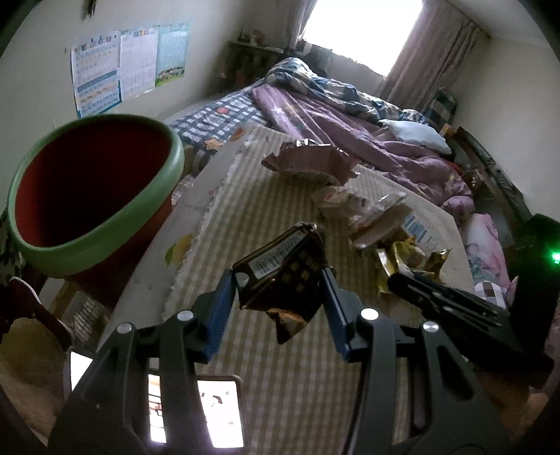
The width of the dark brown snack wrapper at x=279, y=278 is 4.7 centimeters.
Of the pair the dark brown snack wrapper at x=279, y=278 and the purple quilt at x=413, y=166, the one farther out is the purple quilt.
